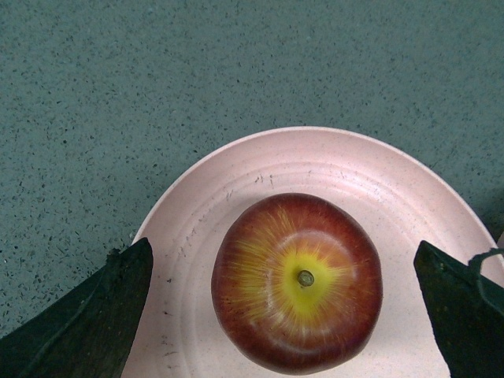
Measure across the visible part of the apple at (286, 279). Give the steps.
Real size ≈ 7.0 cm
Endpoints: (219, 250), (377, 320)
Size in pixels = √((377 - 219)² + (320 - 250)²) = 173 px
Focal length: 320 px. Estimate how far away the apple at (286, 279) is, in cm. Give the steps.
Depth = focal length · real size / size in pixels = 320 · 7.0 / 173 = 12.9 cm
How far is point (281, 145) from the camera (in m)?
0.202
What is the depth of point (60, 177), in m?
0.205
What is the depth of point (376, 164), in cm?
20.7
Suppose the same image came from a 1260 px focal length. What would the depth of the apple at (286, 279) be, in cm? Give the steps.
Depth = focal length · real size / size in pixels = 1260 · 7.0 / 173 = 51.0 cm
